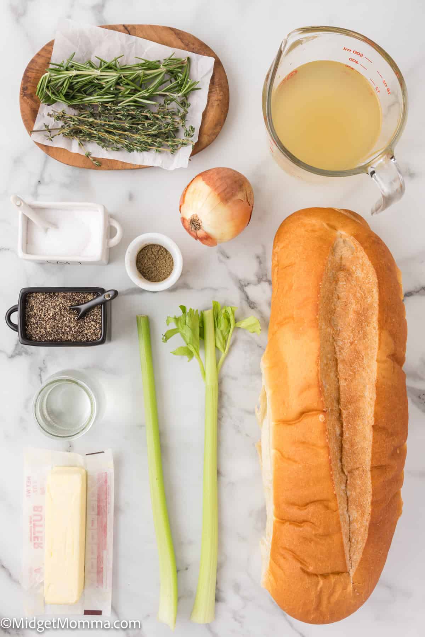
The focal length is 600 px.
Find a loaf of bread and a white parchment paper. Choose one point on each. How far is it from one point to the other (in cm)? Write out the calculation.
Loaf of bread: at (331, 414), depth ≈ 47.0 cm
White parchment paper: at (129, 50), depth ≈ 53.4 cm
Difference in the image plane ≈ 35.7 cm
Depth difference = 53.4 - 47.0 = 6.4 cm
Total distance = √(difference in the image plane² + depth difference²) = √(35.7² + 6.4²) = 36.3 cm
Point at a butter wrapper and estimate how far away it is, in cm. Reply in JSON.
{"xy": [94, 531], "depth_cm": 55.4}
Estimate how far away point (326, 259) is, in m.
0.48
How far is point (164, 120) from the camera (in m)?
0.53
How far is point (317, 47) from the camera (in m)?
0.49
